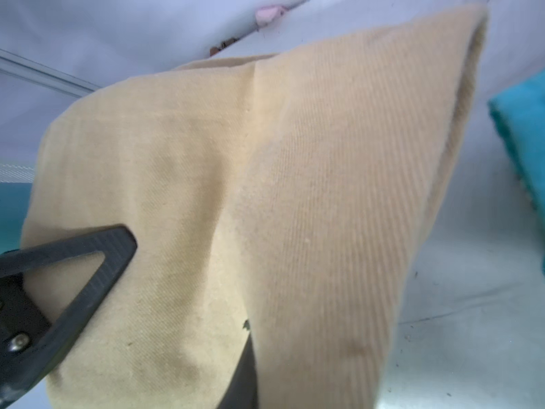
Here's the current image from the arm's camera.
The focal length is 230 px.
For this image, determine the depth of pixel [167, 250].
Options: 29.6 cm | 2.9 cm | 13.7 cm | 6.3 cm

13.7 cm

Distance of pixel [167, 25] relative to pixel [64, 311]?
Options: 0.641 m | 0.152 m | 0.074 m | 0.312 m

0.312 m

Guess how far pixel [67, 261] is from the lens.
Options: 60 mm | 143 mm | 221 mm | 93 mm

143 mm

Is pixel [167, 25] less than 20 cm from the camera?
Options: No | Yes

No

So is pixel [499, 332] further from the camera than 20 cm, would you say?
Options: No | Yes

No

